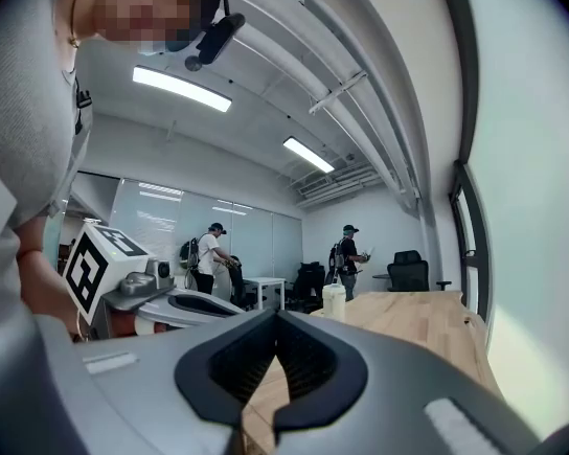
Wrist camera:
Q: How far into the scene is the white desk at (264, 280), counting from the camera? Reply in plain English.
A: Approximately 8.9 ft.
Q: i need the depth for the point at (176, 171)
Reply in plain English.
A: About 8.4 ft from the camera.
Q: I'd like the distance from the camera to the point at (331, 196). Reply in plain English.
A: Looks like 13.0 ft.
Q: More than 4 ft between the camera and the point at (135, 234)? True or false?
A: true
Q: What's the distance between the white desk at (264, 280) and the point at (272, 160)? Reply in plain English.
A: Straight line: 8.9 ft.
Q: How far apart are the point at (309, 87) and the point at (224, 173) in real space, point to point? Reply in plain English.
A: About 9.5 ft apart.
